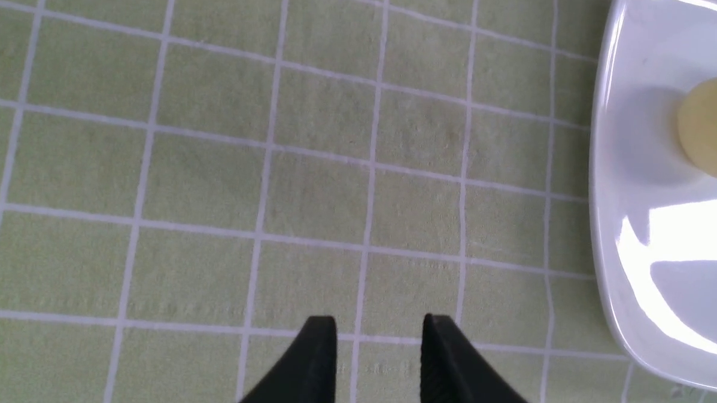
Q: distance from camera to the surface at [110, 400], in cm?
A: 19.6 cm
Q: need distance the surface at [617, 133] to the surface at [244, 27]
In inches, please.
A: 7.5 in
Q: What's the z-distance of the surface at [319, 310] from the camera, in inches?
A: 8.8 in
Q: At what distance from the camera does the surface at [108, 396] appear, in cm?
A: 19.6 cm
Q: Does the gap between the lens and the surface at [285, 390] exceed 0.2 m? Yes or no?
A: No
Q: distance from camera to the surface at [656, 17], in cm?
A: 30.3 cm
